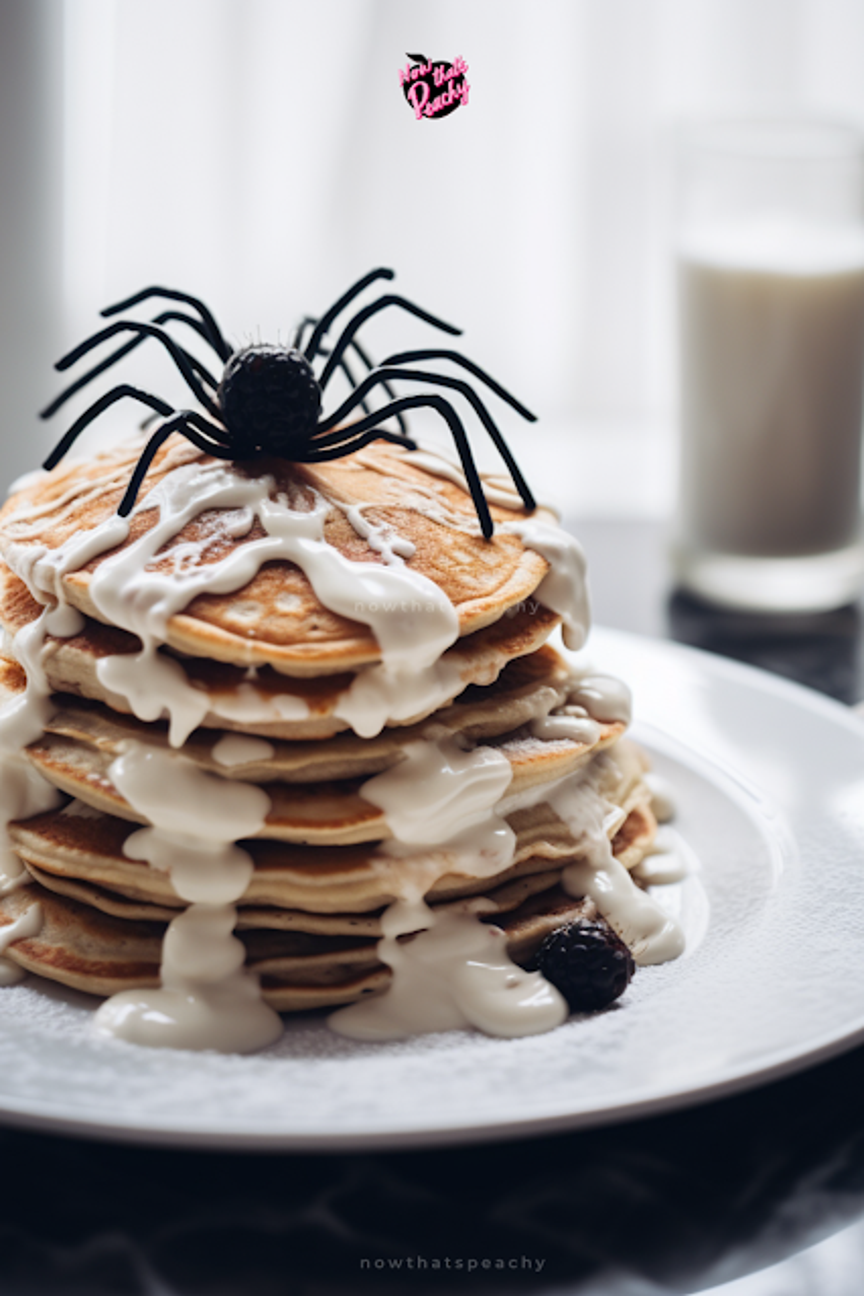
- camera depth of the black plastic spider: 467mm
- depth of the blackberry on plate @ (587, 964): 439mm
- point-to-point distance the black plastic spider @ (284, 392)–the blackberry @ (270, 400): 3mm
